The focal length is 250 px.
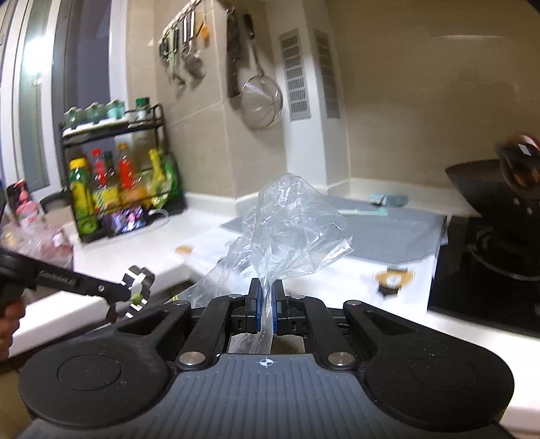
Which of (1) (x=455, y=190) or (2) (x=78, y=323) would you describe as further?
(1) (x=455, y=190)

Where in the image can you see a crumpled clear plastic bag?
(290,222)

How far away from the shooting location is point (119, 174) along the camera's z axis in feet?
2.406

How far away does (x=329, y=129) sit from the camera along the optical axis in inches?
27.96

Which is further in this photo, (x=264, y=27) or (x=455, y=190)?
(x=264, y=27)

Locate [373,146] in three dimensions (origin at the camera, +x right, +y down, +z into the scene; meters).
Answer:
(0.325, -0.254, 0.726)

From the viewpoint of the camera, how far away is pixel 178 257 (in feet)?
1.641

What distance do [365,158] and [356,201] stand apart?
0.196 metres

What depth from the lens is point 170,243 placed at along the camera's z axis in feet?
1.960

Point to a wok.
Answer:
[489,188]

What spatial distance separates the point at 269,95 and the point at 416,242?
0.537m

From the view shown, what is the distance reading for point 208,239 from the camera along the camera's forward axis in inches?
21.71

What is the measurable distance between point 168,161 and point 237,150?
0.317m

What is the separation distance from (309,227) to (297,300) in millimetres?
82

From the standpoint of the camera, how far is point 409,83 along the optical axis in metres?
0.566

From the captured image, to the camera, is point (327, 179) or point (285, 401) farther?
point (327, 179)

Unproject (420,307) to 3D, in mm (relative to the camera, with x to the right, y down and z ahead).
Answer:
(173, 93, 244)

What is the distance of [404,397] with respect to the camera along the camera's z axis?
3.9 centimetres

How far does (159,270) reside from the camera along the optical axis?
17.97 inches
